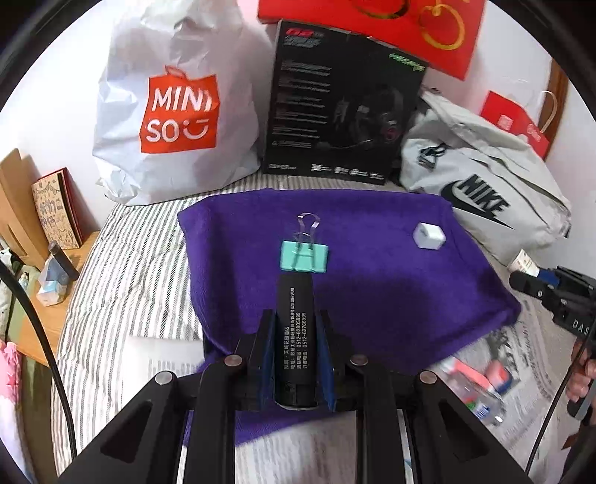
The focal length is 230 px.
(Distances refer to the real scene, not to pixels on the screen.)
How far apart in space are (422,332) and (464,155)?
0.296m

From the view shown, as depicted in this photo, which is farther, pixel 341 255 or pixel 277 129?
pixel 277 129

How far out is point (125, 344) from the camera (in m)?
0.146

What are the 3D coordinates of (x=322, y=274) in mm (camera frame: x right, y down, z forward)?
(26, 15, 216)

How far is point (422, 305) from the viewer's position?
20.5cm

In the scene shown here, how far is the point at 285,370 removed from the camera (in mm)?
100

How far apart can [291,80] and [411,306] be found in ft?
0.954

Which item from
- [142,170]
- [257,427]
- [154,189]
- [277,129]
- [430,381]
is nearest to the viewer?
[430,381]

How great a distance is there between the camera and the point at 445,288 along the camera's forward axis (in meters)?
0.223

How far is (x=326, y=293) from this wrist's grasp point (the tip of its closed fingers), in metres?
0.078

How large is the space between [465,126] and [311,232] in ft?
0.938

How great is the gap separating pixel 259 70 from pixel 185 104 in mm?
122

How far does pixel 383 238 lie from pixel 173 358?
0.251 meters

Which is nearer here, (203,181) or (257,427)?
(257,427)

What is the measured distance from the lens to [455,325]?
7.55 inches

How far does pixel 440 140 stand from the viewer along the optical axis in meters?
0.278

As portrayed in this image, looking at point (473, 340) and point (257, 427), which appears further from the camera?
point (473, 340)

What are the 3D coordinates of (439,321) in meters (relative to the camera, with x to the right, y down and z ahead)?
(0.149, 0.064, 0.195)

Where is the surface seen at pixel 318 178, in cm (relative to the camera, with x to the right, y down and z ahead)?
(3.7, -12.4, 33.9)

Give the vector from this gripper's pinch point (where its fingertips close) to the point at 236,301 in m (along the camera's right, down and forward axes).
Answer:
(-0.048, 0.001, 0.054)

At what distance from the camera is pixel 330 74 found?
0.696 ft

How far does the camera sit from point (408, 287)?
21.8 cm

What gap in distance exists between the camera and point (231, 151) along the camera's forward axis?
9.66 inches

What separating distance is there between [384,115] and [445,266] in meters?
0.222

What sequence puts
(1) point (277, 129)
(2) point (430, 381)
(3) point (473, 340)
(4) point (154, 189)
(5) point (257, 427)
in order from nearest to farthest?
(2) point (430, 381)
(5) point (257, 427)
(3) point (473, 340)
(4) point (154, 189)
(1) point (277, 129)

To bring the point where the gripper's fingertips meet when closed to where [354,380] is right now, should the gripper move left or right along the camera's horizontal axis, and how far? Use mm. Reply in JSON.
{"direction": "right", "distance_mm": 21}

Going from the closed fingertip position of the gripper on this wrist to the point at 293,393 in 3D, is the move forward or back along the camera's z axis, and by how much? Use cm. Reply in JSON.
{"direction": "back", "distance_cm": 3.6}
